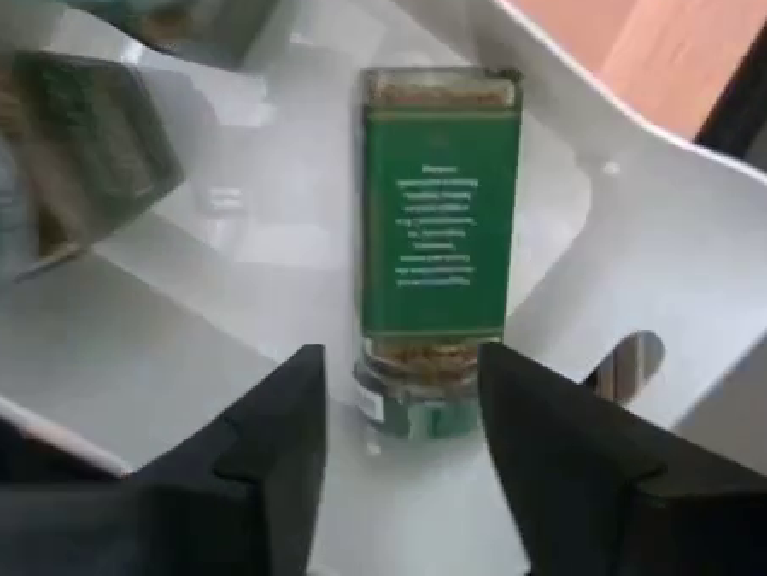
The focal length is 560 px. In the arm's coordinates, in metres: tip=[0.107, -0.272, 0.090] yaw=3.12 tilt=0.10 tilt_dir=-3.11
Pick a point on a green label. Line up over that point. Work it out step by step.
Green label: at (429, 233)
Where the gripper would land: (360, 276)
Offset right in the picture ≈ 0.020 m
Offset up in the picture ≈ 0.013 m
Picture right, in the arm's axes = (cos(yaw), sin(yaw)) = (cos(3.12), sin(3.12)) = (-1.000, 0.022)
Picture up, in the arm's axes = (-sin(yaw), cos(yaw)) = (-0.022, -1.000)
Move = offset right × picture right + offset up × picture up = 0.020 × (-1.000, 0.022) + 0.013 × (-0.022, -1.000) = (-0.020, -0.013) m
Target = tip + move = (0.107, -0.272) + (-0.020, -0.013) = (0.087, -0.285) m
Length of the move = √((-0.020)² + (-0.013)²) = 0.024 m
Lined up before the move (within 0.02 m)? 0.024 ≥ 0.02, so no
